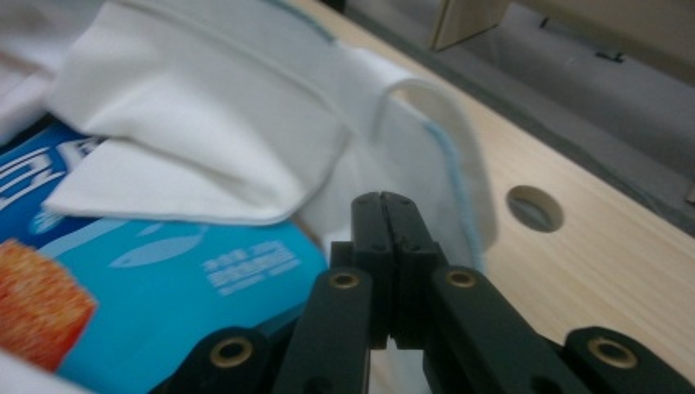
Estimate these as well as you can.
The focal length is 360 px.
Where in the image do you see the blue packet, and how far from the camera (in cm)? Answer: column 179, row 278, 12.8 centimetres
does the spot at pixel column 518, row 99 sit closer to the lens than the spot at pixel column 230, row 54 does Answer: No
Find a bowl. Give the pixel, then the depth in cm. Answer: Can't see any bowl
